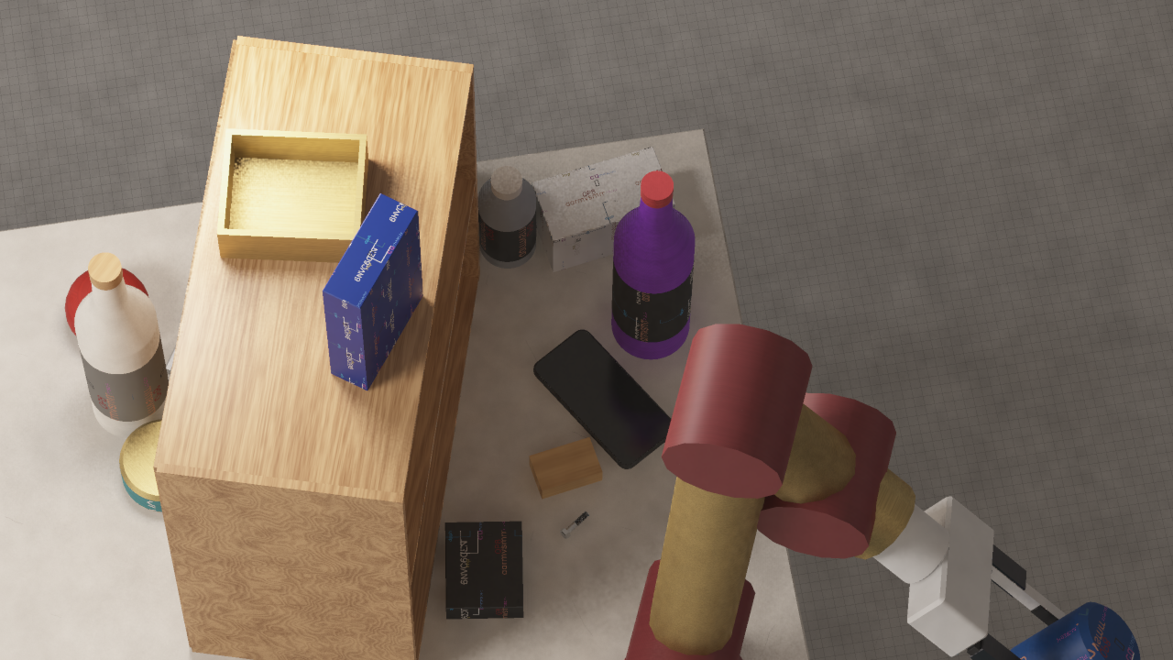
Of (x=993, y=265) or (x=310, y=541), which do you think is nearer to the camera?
(x=310, y=541)

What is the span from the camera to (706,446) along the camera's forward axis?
11.798ft

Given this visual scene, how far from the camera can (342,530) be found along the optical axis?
3.977m

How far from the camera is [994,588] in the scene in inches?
205.61

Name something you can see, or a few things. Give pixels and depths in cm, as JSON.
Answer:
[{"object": "bottle", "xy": [120, 350], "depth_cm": 422.2}, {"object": "box", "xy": [589, 206], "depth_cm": 442.3}]

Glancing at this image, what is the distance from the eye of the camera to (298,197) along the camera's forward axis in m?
4.018

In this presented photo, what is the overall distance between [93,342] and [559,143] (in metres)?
1.325

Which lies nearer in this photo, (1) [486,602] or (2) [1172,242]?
(1) [486,602]

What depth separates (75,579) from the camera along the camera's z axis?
14.223ft

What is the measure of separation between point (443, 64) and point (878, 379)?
1368 millimetres

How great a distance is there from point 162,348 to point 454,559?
0.338 meters

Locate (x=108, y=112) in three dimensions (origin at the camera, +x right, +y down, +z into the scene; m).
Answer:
(-0.569, -0.259, 5.468)

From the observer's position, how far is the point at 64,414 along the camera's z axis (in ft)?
14.455

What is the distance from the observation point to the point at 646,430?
4395 mm

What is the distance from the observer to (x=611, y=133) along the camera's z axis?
17.917 feet

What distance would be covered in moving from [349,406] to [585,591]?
479 mm

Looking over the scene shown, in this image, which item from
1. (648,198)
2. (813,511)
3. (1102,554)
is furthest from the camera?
(1102,554)

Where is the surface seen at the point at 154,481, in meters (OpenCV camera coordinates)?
(-0.408, 0.143, 4.340)
